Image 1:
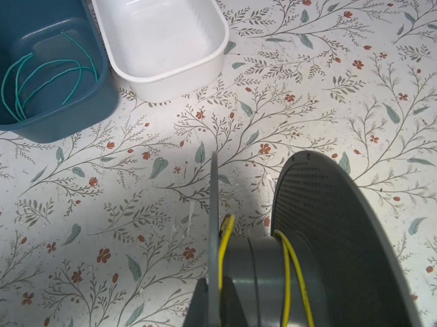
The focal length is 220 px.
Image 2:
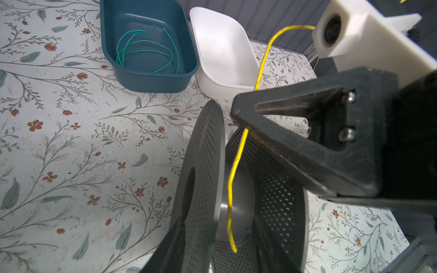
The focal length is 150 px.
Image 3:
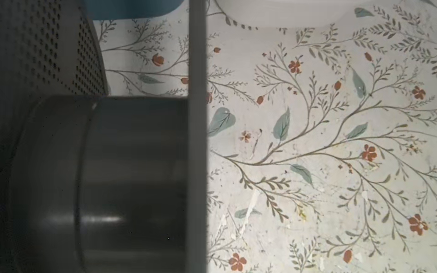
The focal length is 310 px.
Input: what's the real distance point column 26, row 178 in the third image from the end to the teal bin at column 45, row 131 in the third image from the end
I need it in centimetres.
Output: 7.4 cm
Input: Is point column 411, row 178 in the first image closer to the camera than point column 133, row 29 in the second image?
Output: yes
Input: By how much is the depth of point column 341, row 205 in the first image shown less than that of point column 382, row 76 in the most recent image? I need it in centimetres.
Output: 23.4 cm
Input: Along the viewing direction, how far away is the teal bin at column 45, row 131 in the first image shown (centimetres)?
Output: 27.6 cm
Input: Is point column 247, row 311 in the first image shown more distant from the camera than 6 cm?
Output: yes
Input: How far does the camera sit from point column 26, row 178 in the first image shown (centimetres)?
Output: 29.3 cm
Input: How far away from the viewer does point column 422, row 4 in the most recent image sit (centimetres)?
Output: 37.4 cm
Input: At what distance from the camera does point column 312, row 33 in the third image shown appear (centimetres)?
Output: 33.2 cm
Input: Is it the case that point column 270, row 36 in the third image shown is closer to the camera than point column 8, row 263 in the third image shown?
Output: no
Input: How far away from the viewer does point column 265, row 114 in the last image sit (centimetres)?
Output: 30.1 cm
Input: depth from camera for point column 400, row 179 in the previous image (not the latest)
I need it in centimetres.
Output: 6.3 cm
